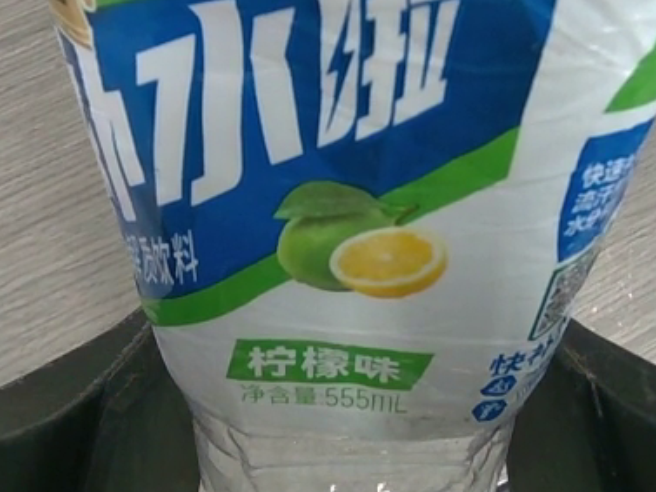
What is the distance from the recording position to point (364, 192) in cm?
6.6

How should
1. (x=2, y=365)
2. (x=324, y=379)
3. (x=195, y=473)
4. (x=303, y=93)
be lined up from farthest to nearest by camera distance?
(x=2, y=365) > (x=195, y=473) > (x=324, y=379) > (x=303, y=93)

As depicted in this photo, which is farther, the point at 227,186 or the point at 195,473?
the point at 195,473

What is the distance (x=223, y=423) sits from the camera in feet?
0.34

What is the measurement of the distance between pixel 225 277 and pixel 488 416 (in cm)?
4.6

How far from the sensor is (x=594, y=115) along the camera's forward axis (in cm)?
6.0

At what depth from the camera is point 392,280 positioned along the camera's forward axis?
2.92 inches

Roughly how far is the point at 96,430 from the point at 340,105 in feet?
0.17

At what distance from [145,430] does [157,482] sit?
0.038ft

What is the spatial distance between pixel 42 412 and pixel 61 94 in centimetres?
19.8

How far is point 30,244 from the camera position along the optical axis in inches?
9.93

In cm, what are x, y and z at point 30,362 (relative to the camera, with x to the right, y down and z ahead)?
(-10.6, 4.1, 25.2)

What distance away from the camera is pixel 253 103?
0.06 meters

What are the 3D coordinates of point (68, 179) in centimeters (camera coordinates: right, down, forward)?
(-9.4, -2.4, 25.3)

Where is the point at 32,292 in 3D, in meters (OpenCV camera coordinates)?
(-0.106, 0.017, 0.252)

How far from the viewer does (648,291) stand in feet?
0.86

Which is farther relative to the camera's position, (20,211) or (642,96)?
(20,211)

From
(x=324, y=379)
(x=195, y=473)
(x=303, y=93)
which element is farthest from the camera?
(x=195, y=473)

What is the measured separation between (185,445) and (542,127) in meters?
0.09

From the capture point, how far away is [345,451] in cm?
10.6

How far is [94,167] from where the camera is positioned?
0.25 meters

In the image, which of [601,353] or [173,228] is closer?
[173,228]
